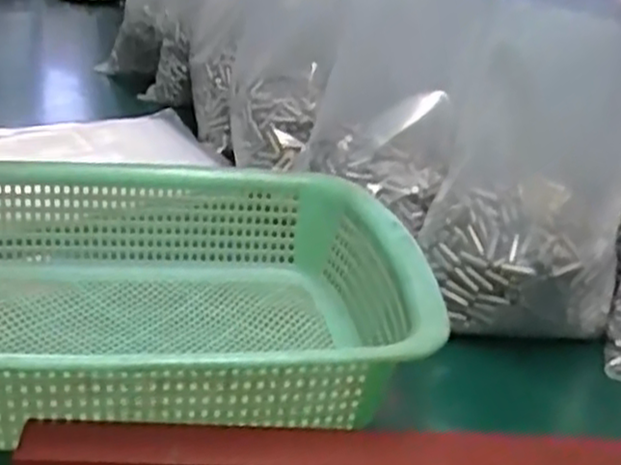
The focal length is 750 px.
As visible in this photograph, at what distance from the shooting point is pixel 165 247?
503 millimetres

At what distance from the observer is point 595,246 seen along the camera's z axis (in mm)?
466

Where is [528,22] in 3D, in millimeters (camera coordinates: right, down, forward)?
(136, -132, 475)

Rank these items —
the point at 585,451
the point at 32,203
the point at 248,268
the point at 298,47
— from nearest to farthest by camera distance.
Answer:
the point at 585,451
the point at 32,203
the point at 248,268
the point at 298,47

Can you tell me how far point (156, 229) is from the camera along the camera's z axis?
49.6 cm

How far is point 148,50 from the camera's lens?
872 mm

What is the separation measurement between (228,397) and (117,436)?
0.169 ft

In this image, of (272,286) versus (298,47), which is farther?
(298,47)

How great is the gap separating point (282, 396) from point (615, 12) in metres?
0.32

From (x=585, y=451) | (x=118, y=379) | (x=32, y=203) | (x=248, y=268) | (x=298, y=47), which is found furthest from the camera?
(x=298, y=47)

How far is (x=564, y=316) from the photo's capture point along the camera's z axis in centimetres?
47.5

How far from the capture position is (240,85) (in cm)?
65.1

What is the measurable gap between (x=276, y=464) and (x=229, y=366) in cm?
4.9

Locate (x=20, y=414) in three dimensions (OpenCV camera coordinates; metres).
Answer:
(-0.127, 0.080, 0.320)

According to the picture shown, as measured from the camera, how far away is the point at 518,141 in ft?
1.67

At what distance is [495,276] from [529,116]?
4.53 inches

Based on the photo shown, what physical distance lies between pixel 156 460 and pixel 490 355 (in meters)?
0.27

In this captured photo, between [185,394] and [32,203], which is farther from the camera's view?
[32,203]

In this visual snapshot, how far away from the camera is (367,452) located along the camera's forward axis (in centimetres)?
33.9

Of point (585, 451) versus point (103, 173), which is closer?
point (585, 451)

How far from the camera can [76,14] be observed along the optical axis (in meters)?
1.27

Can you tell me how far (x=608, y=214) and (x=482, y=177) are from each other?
0.09m

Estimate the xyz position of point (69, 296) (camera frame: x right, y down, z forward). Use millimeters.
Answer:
(-156, 41, 477)
